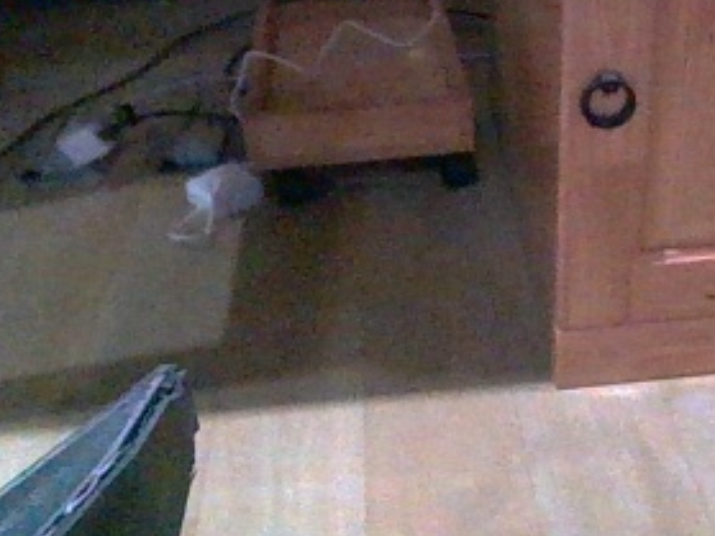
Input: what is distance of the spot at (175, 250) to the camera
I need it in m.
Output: Depth: 1.151 m.
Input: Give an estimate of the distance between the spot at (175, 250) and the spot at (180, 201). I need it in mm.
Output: Looks like 104 mm.
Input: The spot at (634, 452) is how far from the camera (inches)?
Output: 32.7 in from the camera.
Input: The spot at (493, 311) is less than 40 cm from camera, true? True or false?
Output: False.
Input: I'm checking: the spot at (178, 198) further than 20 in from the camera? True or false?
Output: True.
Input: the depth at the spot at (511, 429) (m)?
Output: That's 0.872 m.
